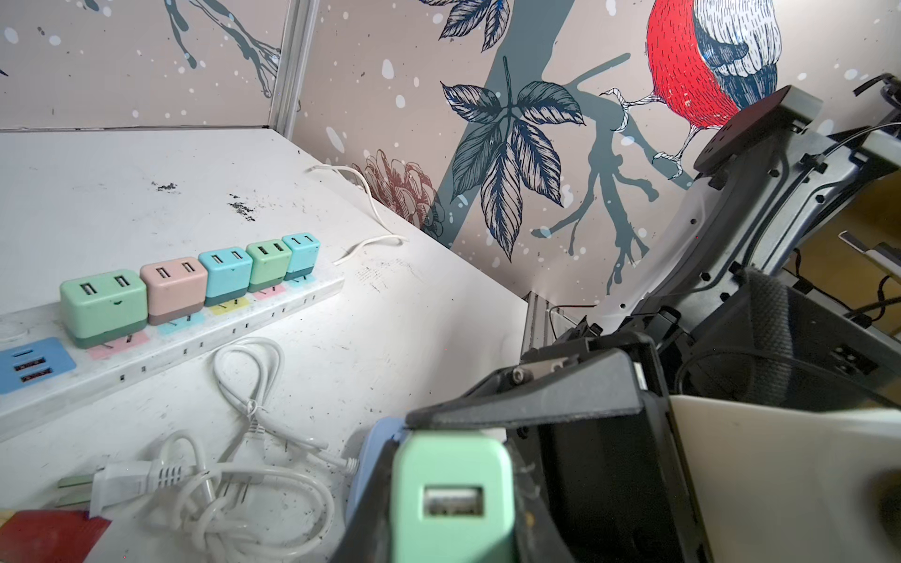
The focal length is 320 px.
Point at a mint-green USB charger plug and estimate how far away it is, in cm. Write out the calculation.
Position in the image: (452, 479)
Edges: (391, 496), (513, 496)
Span in pixels = 513 - 391 = 122 px
Actual span: about 2.6 cm
Depth = focal length * actual span / span in pixels = 320 * 2.6 / 122 = 6.8 cm
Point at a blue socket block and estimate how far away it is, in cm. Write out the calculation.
Position in the image: (229, 262)
Edges: (224, 249), (230, 300)
Span in pixels = sqrt((230 - 224)^2 + (300 - 249)^2) = 51 px
Actual span: about 4.9 cm
Depth = focal length * actual span / span in pixels = 320 * 4.9 / 51 = 30.7 cm
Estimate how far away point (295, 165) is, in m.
0.664
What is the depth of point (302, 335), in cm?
36.9
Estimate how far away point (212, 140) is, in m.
0.585
